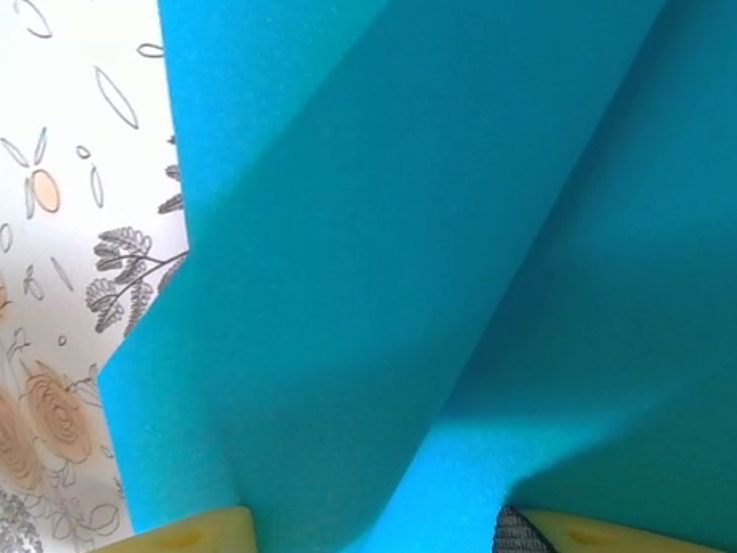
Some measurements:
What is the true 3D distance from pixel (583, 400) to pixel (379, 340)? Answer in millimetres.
29 millimetres
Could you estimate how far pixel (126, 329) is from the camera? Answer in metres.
0.131 metres
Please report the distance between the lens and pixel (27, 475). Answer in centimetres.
18.8 centimetres
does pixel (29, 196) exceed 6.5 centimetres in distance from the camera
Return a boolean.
true
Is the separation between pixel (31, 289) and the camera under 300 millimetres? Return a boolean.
true
